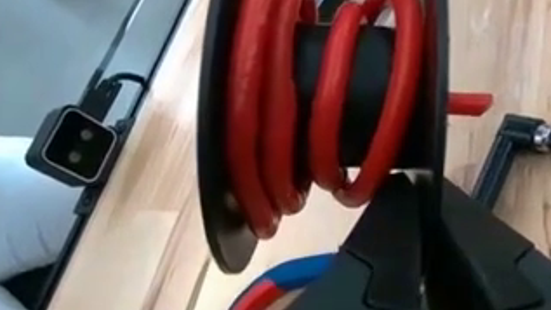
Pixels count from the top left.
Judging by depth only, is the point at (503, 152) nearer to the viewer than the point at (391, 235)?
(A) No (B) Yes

A

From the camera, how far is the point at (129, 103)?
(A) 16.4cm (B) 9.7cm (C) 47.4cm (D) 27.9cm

C

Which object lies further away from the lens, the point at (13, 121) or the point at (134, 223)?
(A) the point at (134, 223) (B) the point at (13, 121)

B

